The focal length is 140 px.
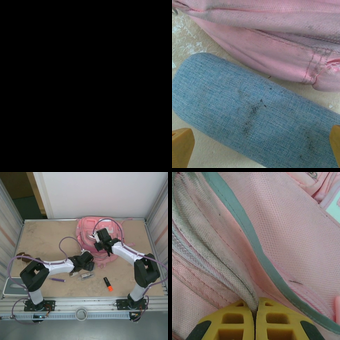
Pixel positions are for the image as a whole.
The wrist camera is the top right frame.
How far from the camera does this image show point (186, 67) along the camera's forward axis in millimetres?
115

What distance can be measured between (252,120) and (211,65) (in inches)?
2.17

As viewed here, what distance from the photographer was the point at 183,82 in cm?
11.1

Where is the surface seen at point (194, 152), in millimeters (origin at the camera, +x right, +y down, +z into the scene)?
(-58, 65, 130)

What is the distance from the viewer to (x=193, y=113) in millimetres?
107

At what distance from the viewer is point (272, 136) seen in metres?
0.099

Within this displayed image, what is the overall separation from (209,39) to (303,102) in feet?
0.378

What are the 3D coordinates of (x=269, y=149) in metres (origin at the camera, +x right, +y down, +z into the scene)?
(0.009, 0.047, 0.098)

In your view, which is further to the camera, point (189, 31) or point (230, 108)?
point (189, 31)

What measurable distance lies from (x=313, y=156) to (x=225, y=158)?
8.0 cm

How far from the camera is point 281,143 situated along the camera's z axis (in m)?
0.098

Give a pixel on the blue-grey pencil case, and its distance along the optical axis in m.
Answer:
(253, 112), 0.103 m

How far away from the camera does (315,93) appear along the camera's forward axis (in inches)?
5.29

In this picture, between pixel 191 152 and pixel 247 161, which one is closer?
pixel 191 152

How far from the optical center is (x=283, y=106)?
0.103 metres

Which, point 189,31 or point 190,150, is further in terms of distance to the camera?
point 189,31

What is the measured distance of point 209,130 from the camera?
105 millimetres
